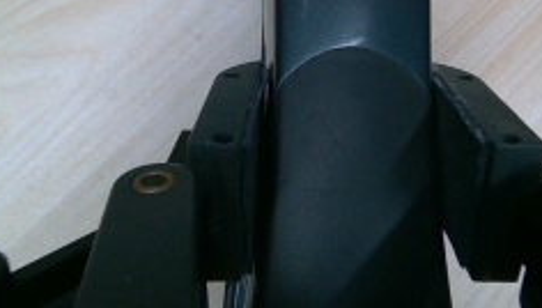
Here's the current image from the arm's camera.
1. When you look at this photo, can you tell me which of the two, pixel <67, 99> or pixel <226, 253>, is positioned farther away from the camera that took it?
pixel <67, 99>
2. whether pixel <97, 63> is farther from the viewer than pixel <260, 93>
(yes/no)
Yes.
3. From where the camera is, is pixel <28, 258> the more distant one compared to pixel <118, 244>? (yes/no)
Yes.
